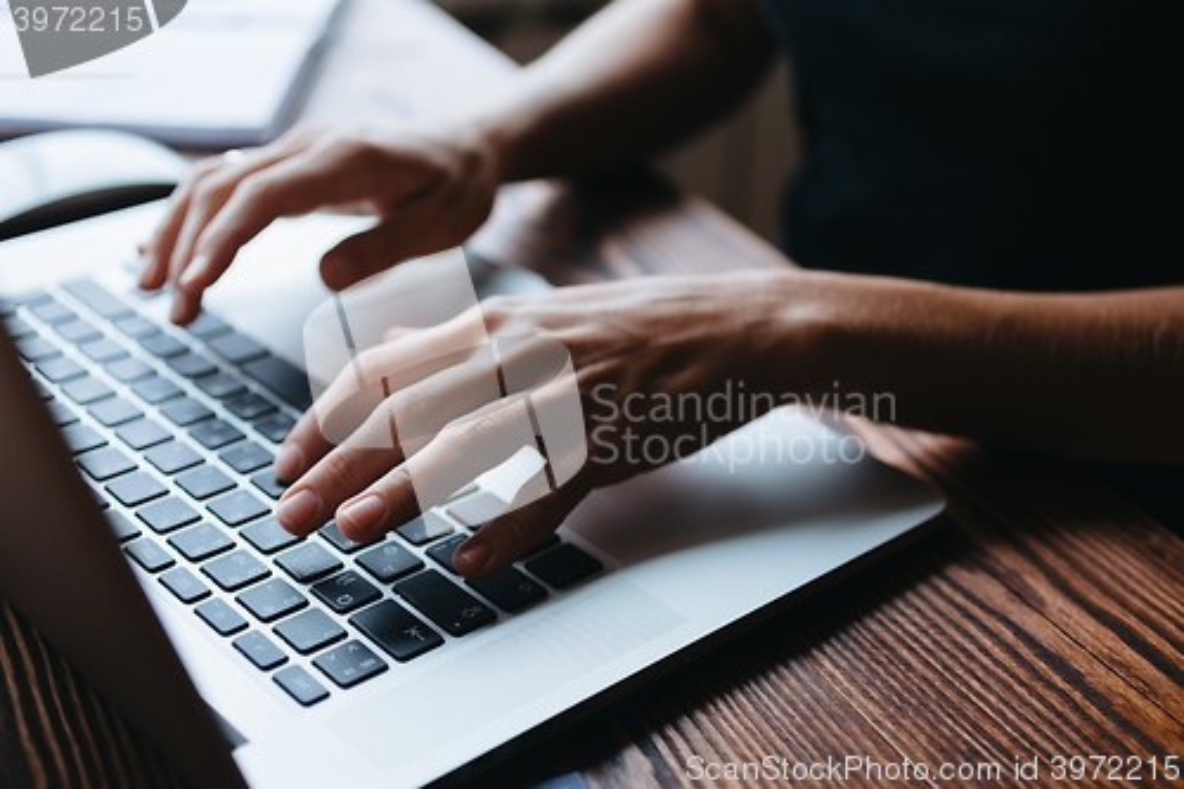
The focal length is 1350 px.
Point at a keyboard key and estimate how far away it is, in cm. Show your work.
Position in the image: (444, 603)
Opposite edges: (401, 581), (486, 624)
Size in the image = √((486 − 401)² + (624 − 581)²) = 95 px
Real size ≈ 2.5 cm
Distance from the camera = focal length × real size / size in the image = 1350 × 2.5 / 95 = 35.5 cm
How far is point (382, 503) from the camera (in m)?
0.37
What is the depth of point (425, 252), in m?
0.52
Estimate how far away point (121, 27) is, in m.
0.53
